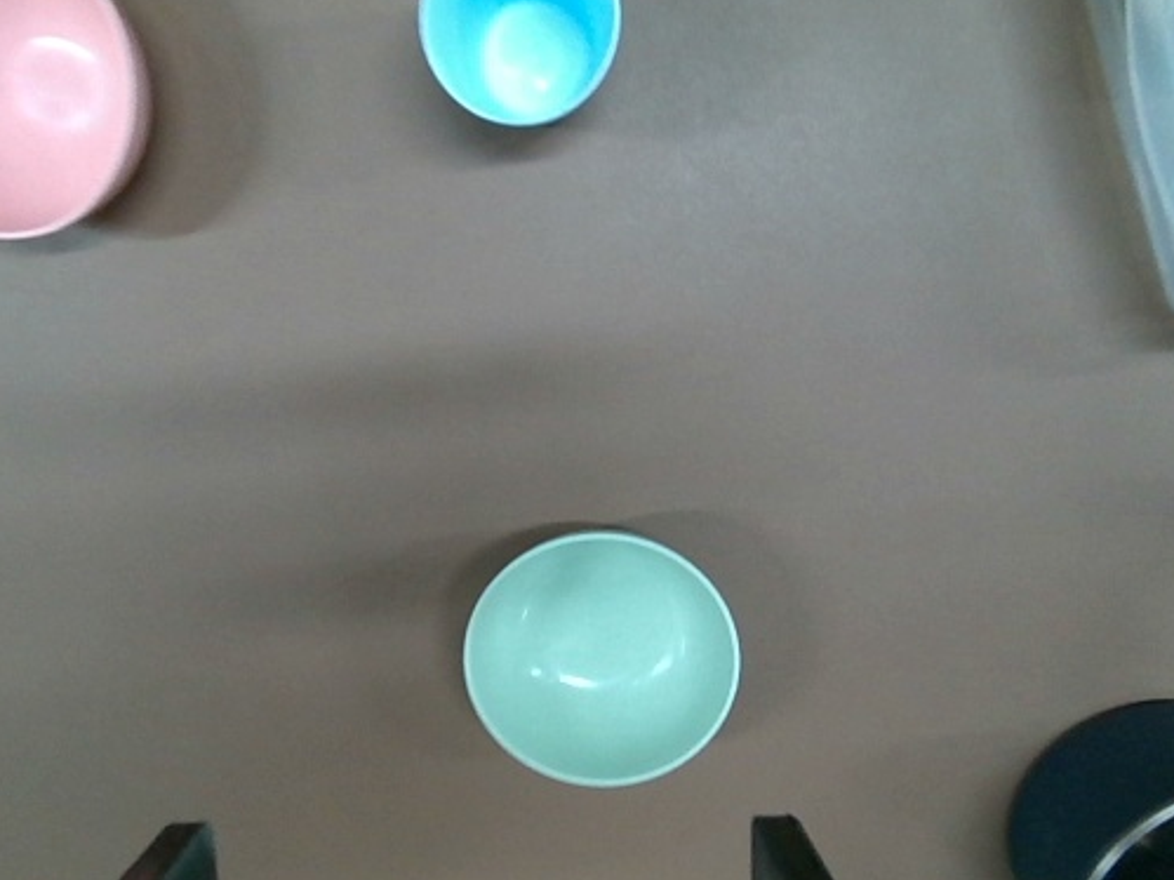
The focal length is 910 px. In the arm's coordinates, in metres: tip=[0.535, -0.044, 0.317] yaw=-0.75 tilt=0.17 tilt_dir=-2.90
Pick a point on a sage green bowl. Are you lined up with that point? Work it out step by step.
Sage green bowl: at (603, 655)
Spot straight below the gripper: (576, 458)
Gap right in the picture ≈ 0.014 m
Gap up in the picture ≈ -0.107 m
Picture right, in the arm's axes = (cos(yaw), sin(yaw)) = (cos(-0.75), sin(-0.75)) = (0.732, -0.682)
Picture up, in the arm's axes = (-sin(yaw), cos(yaw)) = (0.682, 0.732)
Move = gap right × picture right + gap up × picture up = 0.014 × (0.732, -0.682) + (-0.107) × (0.682, 0.732) = (-0.063, -0.088) m
Target = tip + move = (0.535, -0.044) + (-0.063, -0.088) = (0.472, -0.132) m
Length of the move = √((-0.063)² + (-0.088)²) = 0.108 m
Lined up (within 0.02 m)? 0.108 ≥ 0.02, so no
